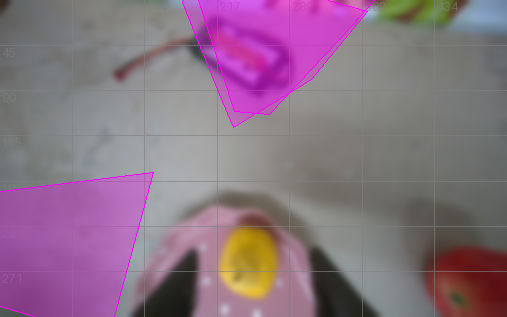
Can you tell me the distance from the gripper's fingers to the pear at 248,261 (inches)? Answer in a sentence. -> Distance is 2.3 inches.
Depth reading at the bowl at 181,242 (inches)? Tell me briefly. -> Looks like 7.9 inches.
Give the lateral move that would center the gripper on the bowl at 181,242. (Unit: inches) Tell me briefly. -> Close to 3.2 inches left.
